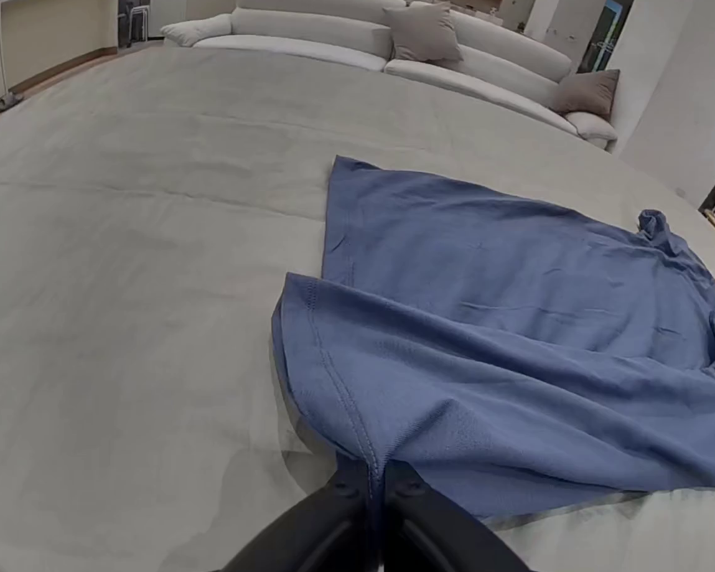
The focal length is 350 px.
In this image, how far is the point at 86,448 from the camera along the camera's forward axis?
0.450 ft

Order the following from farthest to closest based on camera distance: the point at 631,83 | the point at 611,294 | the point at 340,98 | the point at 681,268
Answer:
the point at 631,83
the point at 340,98
the point at 681,268
the point at 611,294

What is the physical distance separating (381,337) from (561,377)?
0.115 meters

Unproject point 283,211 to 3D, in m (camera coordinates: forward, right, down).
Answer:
(0.296, -0.064, -0.064)

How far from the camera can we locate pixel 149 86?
52.6 centimetres

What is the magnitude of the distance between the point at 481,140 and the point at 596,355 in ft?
1.501

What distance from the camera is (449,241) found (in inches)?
11.90

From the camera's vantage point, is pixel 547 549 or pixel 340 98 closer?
pixel 547 549

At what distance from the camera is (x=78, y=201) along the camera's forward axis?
0.877 feet

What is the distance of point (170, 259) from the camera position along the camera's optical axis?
237mm

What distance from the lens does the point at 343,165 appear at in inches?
14.30

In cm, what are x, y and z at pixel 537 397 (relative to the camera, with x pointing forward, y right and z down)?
(18.4, 10.6, 6.5)

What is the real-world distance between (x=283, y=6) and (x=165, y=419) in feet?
8.688

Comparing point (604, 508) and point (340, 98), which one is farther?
point (340, 98)

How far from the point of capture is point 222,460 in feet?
0.500

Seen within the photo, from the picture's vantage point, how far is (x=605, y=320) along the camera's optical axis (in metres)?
0.244

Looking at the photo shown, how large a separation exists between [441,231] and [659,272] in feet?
1.135

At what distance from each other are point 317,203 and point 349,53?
196.1cm

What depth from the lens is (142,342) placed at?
0.188m

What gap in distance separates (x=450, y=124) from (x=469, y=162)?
174mm

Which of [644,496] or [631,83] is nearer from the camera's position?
[644,496]

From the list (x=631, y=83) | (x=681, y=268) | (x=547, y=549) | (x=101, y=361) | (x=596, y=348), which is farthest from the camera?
(x=631, y=83)

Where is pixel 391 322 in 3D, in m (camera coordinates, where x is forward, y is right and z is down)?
(0.192, 0.018, 0.020)
